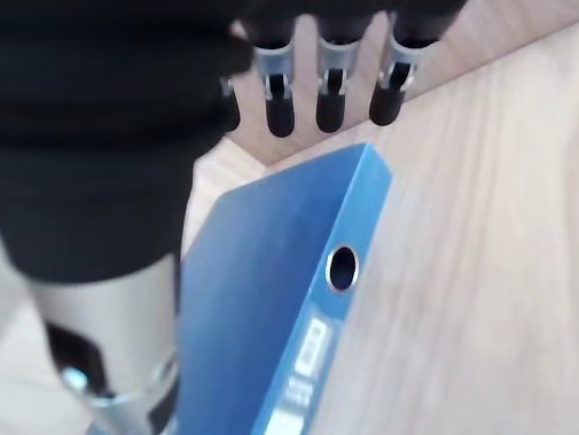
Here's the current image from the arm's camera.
please estimate depth for point x=407, y=22
Report lengths in cm. 13.1 cm
Tell me how far into the scene point x=334, y=118 sits, measured from the camera. Report lengths in cm. 18.9 cm
From this vantage point, how far off is point x=16, y=116 (cm)? 5.0 cm
Depth reading at point x=79, y=391 (cm)? 8.5 cm
Estimate how far from the lens point x=18, y=194 is. Report lengths in cm. 5.6 cm
Could you estimate how far point x=53, y=245 is from the camera (cm)? 6.4 cm
What's the distance between point x=407, y=22 and point x=79, y=391 (cm)? 15.1 cm
distance camera point x=134, y=176
Report lengths in cm. 6.0 cm
